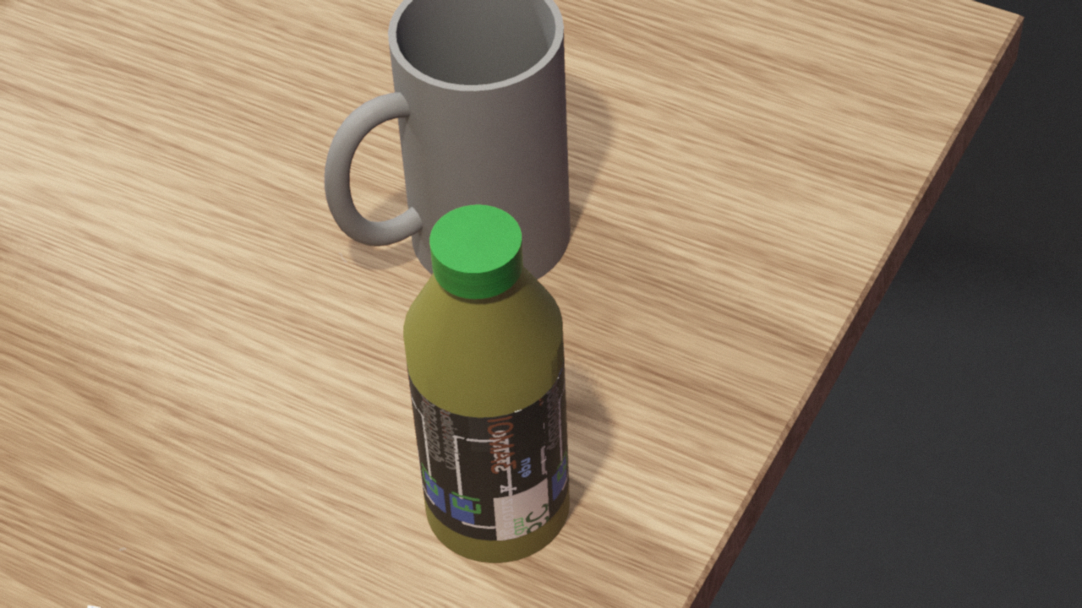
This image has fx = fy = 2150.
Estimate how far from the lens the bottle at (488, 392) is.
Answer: Around 0.718 m
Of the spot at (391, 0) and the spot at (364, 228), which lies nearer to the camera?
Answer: The spot at (364, 228)
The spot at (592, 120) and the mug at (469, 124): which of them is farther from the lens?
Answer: The spot at (592, 120)
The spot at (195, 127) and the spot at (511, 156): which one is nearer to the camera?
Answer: The spot at (511, 156)
